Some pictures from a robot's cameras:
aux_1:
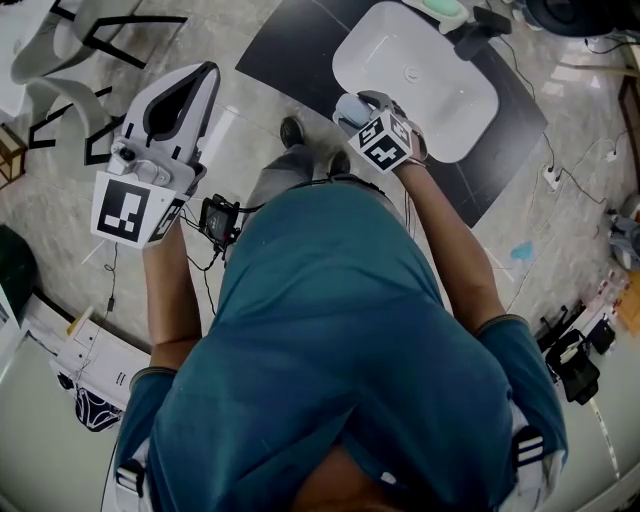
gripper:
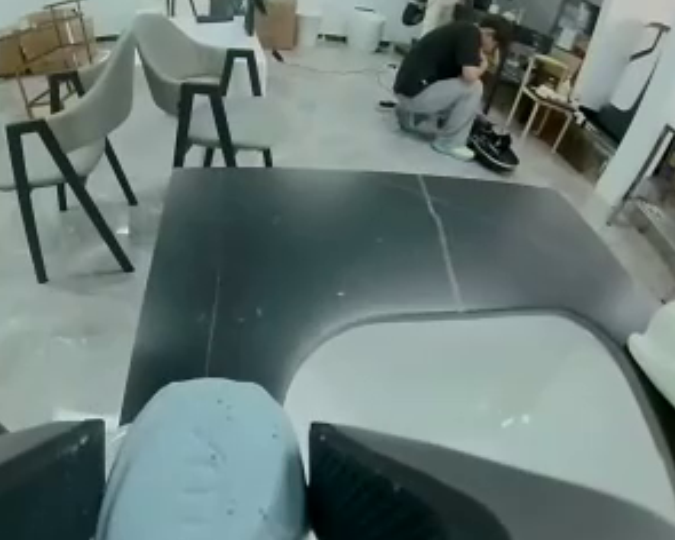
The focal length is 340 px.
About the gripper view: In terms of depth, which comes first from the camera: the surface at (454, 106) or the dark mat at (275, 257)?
The dark mat at (275, 257).
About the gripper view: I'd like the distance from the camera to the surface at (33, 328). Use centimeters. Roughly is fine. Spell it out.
Eighty centimetres.
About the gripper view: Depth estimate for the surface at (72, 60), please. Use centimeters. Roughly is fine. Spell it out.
One hundred seventy-six centimetres.
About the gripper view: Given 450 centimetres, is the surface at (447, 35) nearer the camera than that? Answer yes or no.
Yes.
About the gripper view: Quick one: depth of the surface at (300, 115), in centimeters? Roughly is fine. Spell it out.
Two hundred thirty centimetres.
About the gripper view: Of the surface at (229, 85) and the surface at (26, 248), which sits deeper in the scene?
The surface at (229, 85).
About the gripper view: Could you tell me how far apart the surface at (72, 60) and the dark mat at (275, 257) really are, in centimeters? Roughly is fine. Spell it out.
Two hundred eighty-one centimetres.
